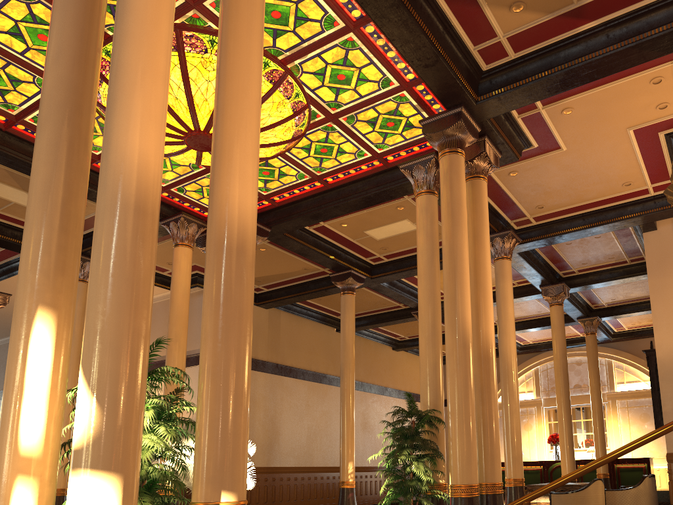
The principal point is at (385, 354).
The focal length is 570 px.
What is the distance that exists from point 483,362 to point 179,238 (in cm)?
636

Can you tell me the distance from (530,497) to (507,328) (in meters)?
7.13

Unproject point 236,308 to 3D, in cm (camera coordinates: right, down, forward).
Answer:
(-100, -32, 391)

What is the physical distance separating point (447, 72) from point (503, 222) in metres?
5.26

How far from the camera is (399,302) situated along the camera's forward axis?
16.5 m

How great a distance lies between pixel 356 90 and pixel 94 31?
4195 millimetres

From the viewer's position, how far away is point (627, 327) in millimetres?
21242

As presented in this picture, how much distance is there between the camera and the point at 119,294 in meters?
3.18

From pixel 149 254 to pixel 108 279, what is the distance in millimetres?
286

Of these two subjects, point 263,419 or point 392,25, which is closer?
point 392,25

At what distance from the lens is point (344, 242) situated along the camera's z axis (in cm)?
1290

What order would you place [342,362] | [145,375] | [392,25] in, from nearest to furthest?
[145,375] → [392,25] → [342,362]

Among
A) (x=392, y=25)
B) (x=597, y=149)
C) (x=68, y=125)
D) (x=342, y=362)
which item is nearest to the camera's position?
(x=68, y=125)

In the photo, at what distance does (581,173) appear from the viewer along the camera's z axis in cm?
1013

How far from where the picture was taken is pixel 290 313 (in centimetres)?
1776

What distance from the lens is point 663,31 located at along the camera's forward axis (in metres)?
6.49

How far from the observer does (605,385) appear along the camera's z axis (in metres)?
22.5

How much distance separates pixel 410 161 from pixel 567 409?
838 cm

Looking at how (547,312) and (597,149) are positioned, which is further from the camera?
(547,312)

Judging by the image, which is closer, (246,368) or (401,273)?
(246,368)

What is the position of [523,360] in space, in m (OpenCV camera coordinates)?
(6.10, 0.27, 24.55)

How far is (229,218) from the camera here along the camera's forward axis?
402 centimetres

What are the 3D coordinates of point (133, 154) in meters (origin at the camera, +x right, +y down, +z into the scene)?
(-1.48, -1.17, 3.36)
